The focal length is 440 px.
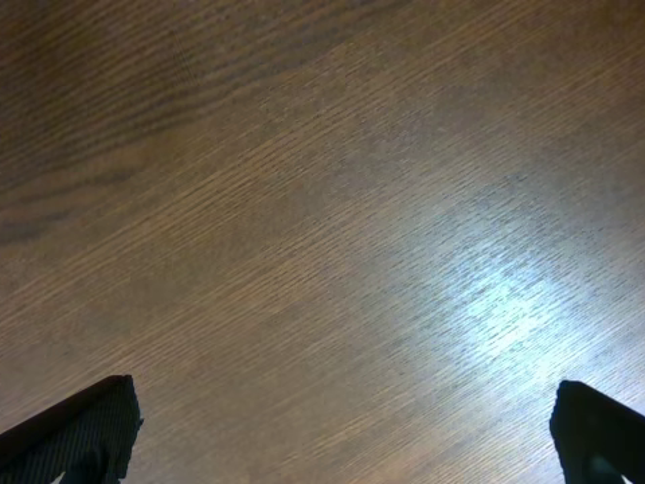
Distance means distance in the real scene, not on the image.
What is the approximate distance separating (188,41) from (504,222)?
0.601ft

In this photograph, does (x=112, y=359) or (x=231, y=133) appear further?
(x=112, y=359)

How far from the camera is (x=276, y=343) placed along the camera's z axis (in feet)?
0.79

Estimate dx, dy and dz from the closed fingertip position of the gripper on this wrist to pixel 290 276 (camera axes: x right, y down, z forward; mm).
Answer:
(-20, -16, 136)

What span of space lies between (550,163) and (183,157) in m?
0.19

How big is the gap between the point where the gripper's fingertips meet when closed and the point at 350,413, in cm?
17.6

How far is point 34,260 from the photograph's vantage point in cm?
21.7

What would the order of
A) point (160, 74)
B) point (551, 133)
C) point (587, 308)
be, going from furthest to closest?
point (587, 308) > point (551, 133) > point (160, 74)

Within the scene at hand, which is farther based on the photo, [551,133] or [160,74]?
[551,133]

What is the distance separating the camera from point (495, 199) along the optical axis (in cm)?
23.1

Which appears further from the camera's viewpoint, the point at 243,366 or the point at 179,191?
the point at 243,366

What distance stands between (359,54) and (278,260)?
0.11 metres

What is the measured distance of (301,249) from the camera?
0.23m

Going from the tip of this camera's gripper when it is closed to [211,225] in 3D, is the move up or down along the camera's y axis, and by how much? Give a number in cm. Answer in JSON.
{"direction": "up", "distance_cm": 4.3}

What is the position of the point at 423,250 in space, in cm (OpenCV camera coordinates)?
(5.5, 0.5, 23.5)

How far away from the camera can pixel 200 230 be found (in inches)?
8.67

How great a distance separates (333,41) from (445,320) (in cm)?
16.0

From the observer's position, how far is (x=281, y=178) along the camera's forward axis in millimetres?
218

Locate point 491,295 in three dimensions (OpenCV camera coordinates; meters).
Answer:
(0.097, 0.031, 0.246)

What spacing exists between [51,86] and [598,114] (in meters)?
0.27

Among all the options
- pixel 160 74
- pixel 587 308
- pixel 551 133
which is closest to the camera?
pixel 160 74

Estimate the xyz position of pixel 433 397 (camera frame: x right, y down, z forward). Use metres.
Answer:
(0.067, 0.094, 0.260)

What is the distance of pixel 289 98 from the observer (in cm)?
20.9

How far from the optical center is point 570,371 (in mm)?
265

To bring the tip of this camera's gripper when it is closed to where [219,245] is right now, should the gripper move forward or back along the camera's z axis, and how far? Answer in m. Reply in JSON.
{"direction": "forward", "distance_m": 0.128}

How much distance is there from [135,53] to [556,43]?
204 millimetres

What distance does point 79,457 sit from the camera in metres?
0.08
